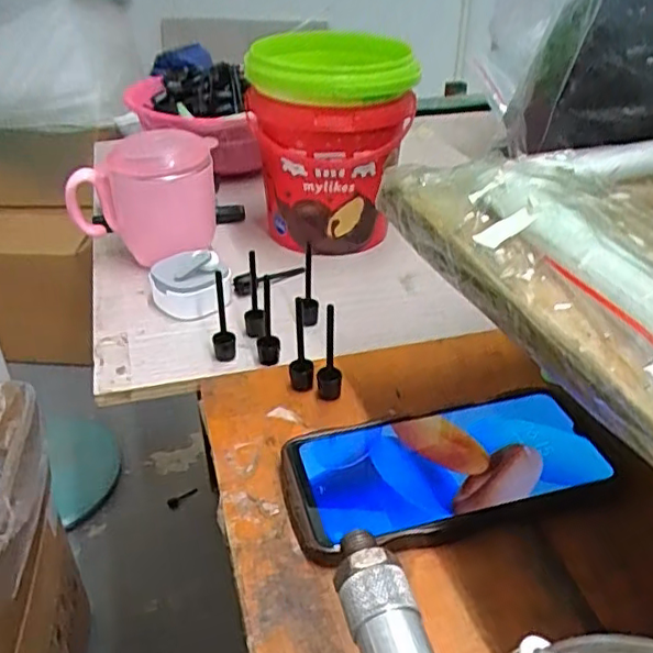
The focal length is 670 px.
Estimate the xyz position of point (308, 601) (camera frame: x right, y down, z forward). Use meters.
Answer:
(-0.008, 0.121, 0.293)

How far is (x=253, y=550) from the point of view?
31.6cm

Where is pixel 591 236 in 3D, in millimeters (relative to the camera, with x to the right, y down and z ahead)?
(101, -34, 253)

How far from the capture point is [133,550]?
1.164 m

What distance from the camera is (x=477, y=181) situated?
1.026 feet

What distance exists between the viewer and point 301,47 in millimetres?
567

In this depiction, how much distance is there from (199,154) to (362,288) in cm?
15.9

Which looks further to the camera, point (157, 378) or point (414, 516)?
point (157, 378)

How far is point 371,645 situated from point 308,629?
0.084 m

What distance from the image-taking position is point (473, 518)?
31.9 centimetres

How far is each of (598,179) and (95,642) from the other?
3.425 ft

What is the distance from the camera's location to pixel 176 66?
0.782 meters

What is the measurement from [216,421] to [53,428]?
121.5 cm

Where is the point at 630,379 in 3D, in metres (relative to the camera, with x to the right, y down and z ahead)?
(0.092, 0.016, 0.203)

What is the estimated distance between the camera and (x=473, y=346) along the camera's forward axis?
1.456 ft

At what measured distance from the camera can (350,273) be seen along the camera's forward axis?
535 mm

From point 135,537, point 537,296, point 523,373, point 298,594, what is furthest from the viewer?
point 135,537

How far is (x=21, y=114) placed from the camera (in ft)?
4.990

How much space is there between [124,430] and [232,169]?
3.180ft

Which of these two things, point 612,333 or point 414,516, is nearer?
point 612,333

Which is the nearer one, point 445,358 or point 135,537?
point 445,358

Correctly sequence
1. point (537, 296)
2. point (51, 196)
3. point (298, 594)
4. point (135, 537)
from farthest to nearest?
point (51, 196)
point (135, 537)
point (298, 594)
point (537, 296)

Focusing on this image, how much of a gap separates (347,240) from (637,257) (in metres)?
0.335
